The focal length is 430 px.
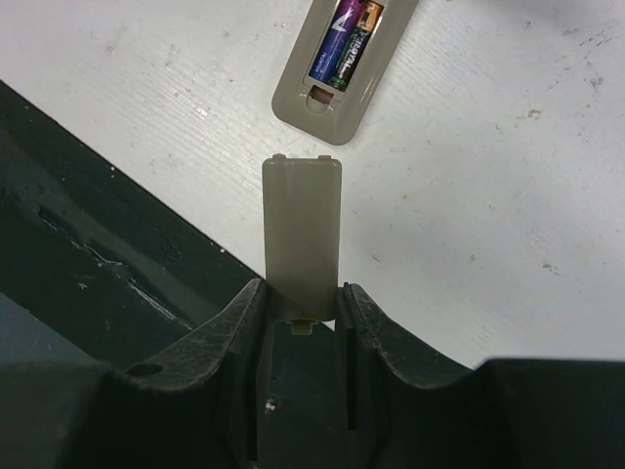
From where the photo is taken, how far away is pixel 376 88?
22.5 cm

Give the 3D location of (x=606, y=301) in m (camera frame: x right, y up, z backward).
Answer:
(0.178, -0.041, -0.254)

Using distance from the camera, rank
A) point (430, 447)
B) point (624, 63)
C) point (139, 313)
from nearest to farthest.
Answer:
point (430, 447), point (624, 63), point (139, 313)

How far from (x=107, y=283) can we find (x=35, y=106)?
122 mm

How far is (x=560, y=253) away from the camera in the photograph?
0.25 meters

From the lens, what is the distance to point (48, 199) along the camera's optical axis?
11.07 inches

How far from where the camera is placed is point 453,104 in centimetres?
23.5

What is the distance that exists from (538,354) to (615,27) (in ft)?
0.62

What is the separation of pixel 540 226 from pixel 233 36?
20.8 cm

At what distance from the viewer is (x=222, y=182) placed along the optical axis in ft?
0.86

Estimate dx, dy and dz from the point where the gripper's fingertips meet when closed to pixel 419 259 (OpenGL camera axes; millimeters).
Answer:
(69, 3, -112)

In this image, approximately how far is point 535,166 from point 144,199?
23.8 centimetres

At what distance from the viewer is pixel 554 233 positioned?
0.25m

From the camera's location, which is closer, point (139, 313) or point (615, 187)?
point (615, 187)

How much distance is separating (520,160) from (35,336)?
350mm

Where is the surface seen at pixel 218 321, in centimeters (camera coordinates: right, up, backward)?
(-2.2, -2.1, -10.0)

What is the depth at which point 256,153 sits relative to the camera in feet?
0.84

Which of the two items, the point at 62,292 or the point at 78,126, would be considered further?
the point at 62,292

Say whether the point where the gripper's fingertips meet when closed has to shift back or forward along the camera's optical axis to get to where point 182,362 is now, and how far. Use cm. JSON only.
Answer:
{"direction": "back", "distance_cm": 7.5}

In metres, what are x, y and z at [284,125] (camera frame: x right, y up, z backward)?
(-0.016, 0.064, -0.249)

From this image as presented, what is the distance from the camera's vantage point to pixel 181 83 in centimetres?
25.0

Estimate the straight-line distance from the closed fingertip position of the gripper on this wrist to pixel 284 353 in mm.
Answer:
155

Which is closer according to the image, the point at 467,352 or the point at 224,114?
the point at 224,114

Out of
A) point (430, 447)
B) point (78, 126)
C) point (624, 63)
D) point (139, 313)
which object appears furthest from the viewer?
point (139, 313)

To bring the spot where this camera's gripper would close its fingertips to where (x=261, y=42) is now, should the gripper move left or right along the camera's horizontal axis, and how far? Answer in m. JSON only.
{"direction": "left", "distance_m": 0.026}

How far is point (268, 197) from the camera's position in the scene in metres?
0.13

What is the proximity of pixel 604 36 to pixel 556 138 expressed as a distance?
54mm
